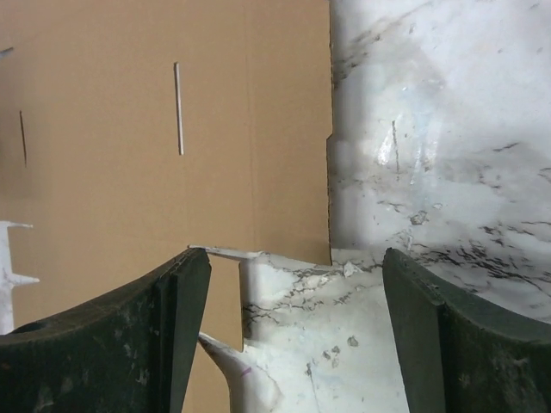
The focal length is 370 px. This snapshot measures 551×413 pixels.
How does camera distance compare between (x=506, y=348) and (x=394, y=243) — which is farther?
(x=394, y=243)

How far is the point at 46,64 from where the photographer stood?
1.207ft

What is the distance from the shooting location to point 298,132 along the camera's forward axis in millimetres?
195

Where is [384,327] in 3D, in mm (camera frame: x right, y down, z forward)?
(52, 58, 174)

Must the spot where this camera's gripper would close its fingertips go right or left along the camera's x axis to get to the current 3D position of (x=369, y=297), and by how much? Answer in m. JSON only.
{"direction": "right", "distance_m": 0.038}

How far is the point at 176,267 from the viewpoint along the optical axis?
0.395 feet

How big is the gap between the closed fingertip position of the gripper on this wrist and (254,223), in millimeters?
74

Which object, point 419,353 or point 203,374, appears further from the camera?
point 203,374

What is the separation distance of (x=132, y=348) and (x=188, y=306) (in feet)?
0.128

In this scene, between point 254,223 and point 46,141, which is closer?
point 254,223

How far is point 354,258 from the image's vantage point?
0.594ft

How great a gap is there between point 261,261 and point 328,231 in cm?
5.2

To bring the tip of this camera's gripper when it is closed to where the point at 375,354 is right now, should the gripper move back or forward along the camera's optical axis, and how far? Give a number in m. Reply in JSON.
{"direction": "forward", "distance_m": 0.029}

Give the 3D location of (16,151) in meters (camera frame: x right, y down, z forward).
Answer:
(-0.281, -0.061, 0.430)

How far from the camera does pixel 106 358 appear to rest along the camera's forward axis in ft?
0.252

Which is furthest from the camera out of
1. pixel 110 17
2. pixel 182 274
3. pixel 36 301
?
pixel 36 301

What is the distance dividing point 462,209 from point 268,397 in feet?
0.527

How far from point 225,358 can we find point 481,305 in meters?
0.198

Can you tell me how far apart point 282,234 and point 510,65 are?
0.131 m

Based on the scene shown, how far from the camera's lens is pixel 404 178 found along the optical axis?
6.37 inches

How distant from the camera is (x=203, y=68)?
236mm

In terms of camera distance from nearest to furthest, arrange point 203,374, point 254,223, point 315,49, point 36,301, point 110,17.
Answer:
point 315,49 < point 254,223 < point 203,374 < point 110,17 < point 36,301

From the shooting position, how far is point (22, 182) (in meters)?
0.427

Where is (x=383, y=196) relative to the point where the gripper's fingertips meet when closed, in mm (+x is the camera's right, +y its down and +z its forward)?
(42, -24, 20)

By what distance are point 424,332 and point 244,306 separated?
0.153 m

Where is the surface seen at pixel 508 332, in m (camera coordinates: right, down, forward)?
(0.041, 0.022, 0.061)

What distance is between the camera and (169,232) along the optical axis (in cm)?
27.0
